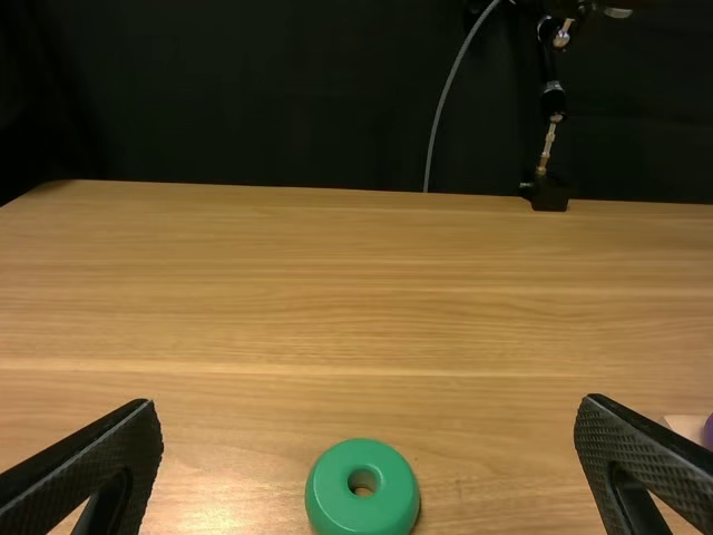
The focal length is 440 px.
what is distance of point (210, 46) to the camera
Use meters. Return JSON. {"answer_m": 0.60}
Between point (44, 326) and point (684, 126), which is at greater depth? Return JSON. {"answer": "point (684, 126)"}
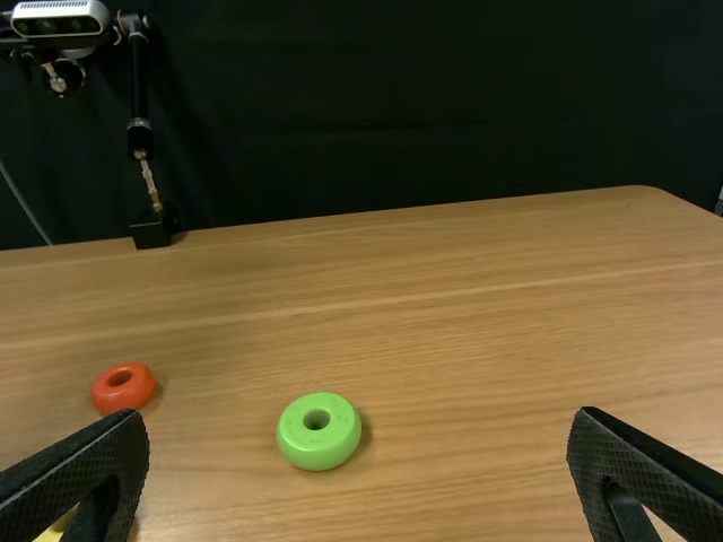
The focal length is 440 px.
what is distance of point (461, 165) to the camera
Use meters. Return JSON. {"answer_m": 0.71}
Between point (113, 142) and point (246, 383), which is at greater depth? Return JSON. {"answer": "point (113, 142)"}
